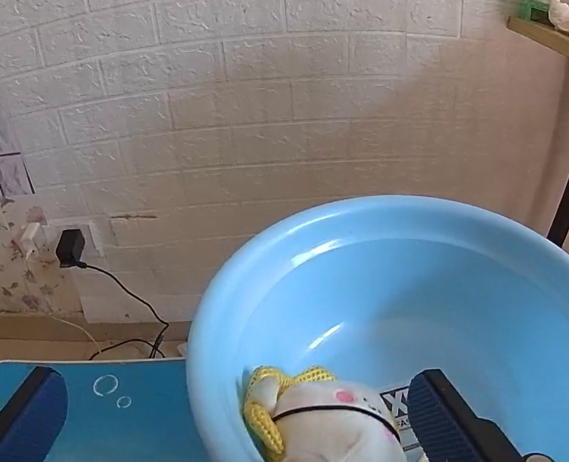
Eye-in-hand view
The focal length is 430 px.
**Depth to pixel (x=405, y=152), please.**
Close to 74.4 centimetres.

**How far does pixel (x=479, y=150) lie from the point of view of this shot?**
Maybe 74.9 centimetres.

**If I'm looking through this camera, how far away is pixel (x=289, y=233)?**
That's 27.4 centimetres.

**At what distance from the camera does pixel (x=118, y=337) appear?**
96.7 centimetres, roughly.

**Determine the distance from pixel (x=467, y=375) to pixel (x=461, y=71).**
56.0 centimetres

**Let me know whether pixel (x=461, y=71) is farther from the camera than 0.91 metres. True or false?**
False

